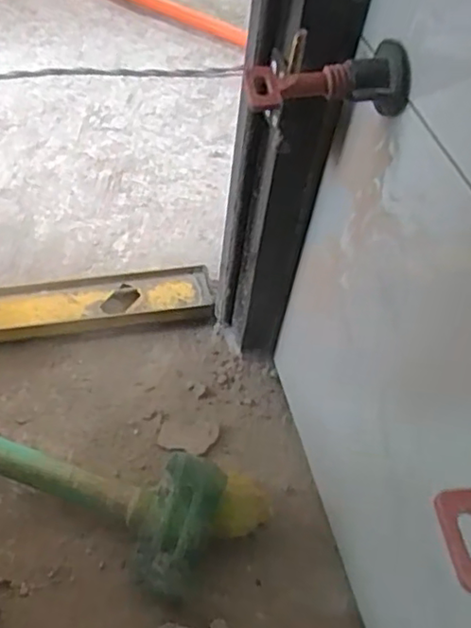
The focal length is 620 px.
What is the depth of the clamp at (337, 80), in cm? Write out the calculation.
Edges: (244, 77), (411, 77)
Real span ≈ 7.8 cm
Span in the image = 411 - 244 = 167 px
Distance from the camera = focal length * real span / span in the image = 620 * 7.8 / 167 = 29.0 cm
